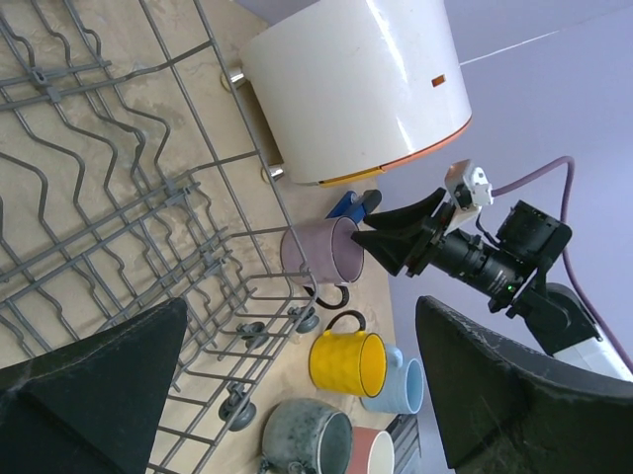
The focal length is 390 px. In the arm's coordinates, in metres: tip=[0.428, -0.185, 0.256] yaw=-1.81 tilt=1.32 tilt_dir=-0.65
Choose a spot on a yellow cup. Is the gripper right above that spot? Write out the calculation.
Yellow cup: at (348, 362)
Where the gripper would land: (30, 322)
Error right in the picture: about 0.356 m
Error up in the picture: about -0.039 m
Picture right, in the arm's axes = (cos(yaw), sin(yaw)) = (cos(-1.81), sin(-1.81)) = (-0.237, -0.972)
Picture up, in the arm's axes = (-sin(yaw), cos(yaw)) = (0.972, -0.237)
Move = error right * picture right + error up * picture up = 0.356 * (-0.237, -0.972) + (-0.039) * (0.972, -0.237) = (-0.122, -0.337) m
Target = tip + move = (0.428, -0.185) + (-0.122, -0.337) = (0.306, -0.522) m
Distance to move = sqrt((-0.122)^2 + (-0.337)^2) = 0.358 m
Lined up (within 0.02 m)? 0.358 >= 0.02, so no
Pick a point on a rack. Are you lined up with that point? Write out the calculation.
Rack: at (129, 214)
Where the gripper would land: (30, 322)
Error right in the picture: about 0.060 m
Error up in the picture: about 0.098 m
Picture right, in the arm's axes = (cos(yaw), sin(yaw)) = (cos(-1.81), sin(-1.81)) = (-0.237, -0.972)
Picture up, in the arm's axes = (-sin(yaw), cos(yaw)) = (0.972, -0.237)
Move = error right * picture right + error up * picture up = 0.060 * (-0.237, -0.972) + 0.098 * (0.972, -0.237) = (0.081, -0.082) m
Target = tip + move = (0.428, -0.185) + (0.081, -0.082) = (0.509, -0.267) m
Distance to move = sqrt(0.081^2 + (-0.082)^2) = 0.115 m
Lined up (within 0.02 m)? 0.115 >= 0.02, so no
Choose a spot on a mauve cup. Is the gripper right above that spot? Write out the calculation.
Mauve cup: at (334, 259)
Where the gripper would land: (30, 322)
Error right in the picture: about 0.312 m
Error up in the picture: about 0.096 m
Picture right, in the arm's axes = (cos(yaw), sin(yaw)) = (cos(-1.81), sin(-1.81)) = (-0.237, -0.972)
Picture up, in the arm's axes = (-sin(yaw), cos(yaw)) = (0.972, -0.237)
Move = error right * picture right + error up * picture up = 0.312 * (-0.237, -0.972) + 0.096 * (0.972, -0.237) = (0.019, -0.326) m
Target = tip + move = (0.428, -0.185) + (0.019, -0.326) = (0.447, -0.511) m
Distance to move = sqrt(0.019^2 + (-0.326)^2) = 0.327 m
Lined up (within 0.02 m)? 0.327 >= 0.02, so no
